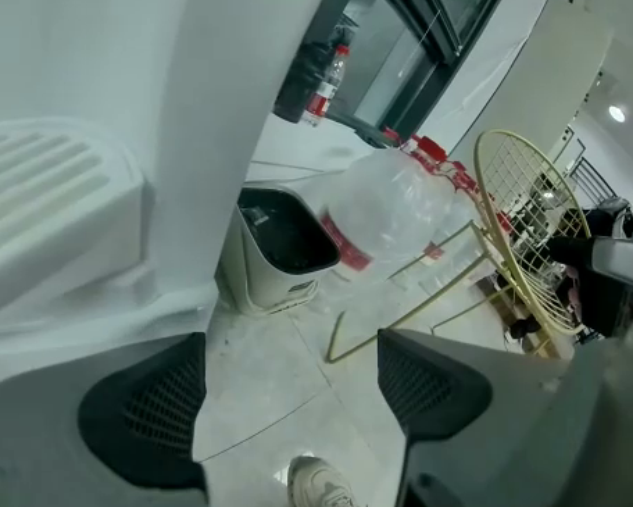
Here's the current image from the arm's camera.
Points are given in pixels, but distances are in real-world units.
[INFO] distance between the spot at pixel (145, 381) and the spot at pixel (333, 115): 0.97 metres.
[INFO] additional distance the spot at pixel (371, 96) beyond the spot at pixel (145, 381): 0.98 metres.
[INFO] farther-by the spot at pixel (404, 75) vs the spot at pixel (231, 403): 0.64 metres.
[INFO] distance from camera to the spot at pixel (268, 309): 0.44 metres.
[INFO] line length the spot at pixel (268, 309) to the spot at pixel (231, 403): 0.21 metres.
[INFO] the spot at pixel (418, 302) distance to camera: 0.93 metres.
